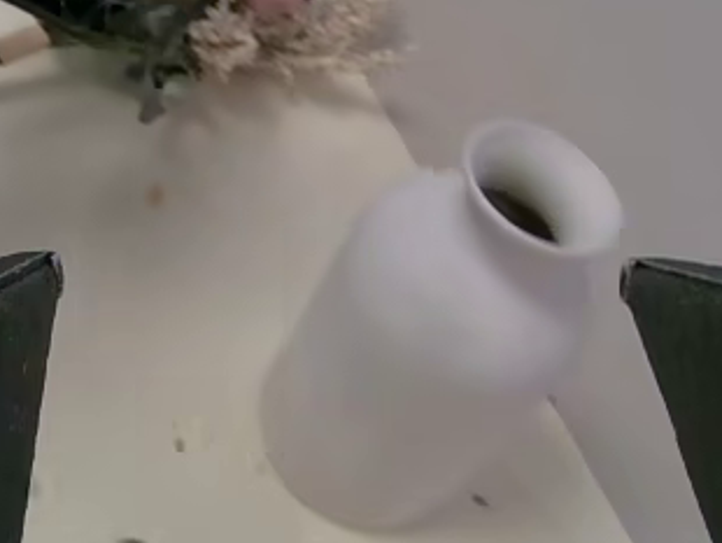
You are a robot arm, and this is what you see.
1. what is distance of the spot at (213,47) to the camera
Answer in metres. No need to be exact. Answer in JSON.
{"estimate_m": 0.42}
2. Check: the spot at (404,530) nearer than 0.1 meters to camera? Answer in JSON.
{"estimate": false}
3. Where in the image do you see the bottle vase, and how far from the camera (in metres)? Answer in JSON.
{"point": [436, 334], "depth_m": 0.26}
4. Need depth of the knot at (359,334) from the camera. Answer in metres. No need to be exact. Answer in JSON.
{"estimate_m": null}
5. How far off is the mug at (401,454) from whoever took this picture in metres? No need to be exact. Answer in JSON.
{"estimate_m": null}
